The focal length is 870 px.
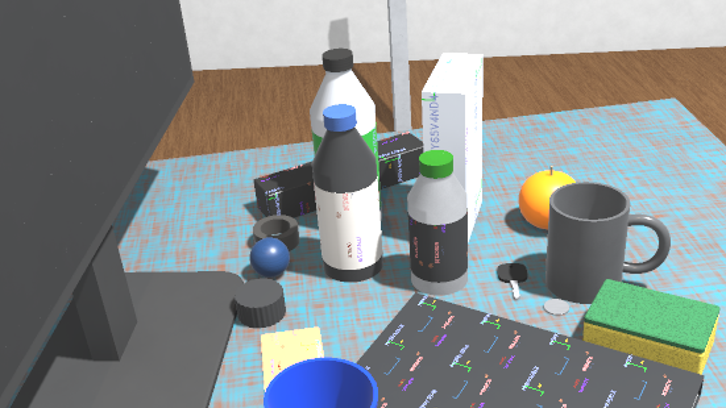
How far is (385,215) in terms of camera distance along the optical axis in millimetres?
951

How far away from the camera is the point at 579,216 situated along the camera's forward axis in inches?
32.50

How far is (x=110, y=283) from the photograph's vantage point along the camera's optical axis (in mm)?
736

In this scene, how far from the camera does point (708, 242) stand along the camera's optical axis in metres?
0.868

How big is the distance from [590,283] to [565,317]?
0.038m

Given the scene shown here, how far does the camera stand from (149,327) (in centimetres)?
79.2

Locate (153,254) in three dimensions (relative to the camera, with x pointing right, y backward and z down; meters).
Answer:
(-0.224, -0.915, 0.054)

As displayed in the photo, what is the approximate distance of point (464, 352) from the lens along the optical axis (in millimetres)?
720

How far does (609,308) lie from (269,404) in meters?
0.304

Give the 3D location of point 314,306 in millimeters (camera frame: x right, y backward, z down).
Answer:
(-46, -820, 97)

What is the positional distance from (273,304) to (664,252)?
0.350 metres

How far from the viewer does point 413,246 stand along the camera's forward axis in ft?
2.661

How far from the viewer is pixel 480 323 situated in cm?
75.0

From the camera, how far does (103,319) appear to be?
28.69 inches

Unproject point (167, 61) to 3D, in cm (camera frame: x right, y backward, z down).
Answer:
(-19.9, -88.0, -14.6)
